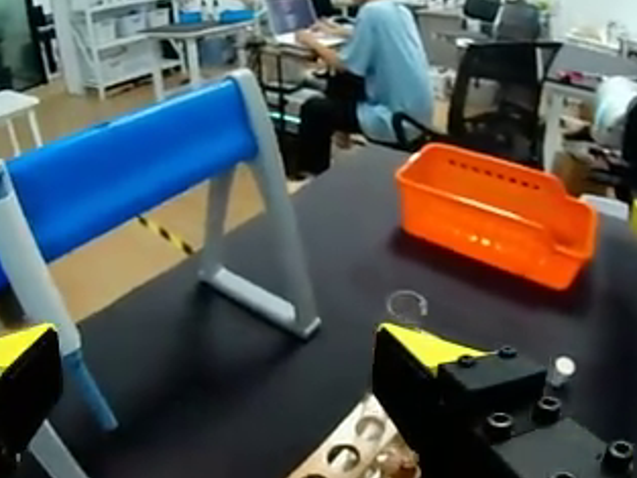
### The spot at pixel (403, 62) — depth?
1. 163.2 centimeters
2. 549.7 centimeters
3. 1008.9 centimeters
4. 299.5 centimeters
1

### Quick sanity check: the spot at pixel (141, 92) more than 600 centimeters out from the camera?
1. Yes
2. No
2

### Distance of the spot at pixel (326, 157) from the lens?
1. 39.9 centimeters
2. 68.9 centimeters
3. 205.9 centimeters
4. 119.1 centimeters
3

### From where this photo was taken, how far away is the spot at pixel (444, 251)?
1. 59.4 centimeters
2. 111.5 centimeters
1

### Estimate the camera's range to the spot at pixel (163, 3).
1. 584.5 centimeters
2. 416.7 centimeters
2

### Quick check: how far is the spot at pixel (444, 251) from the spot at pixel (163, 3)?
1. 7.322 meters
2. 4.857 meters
2

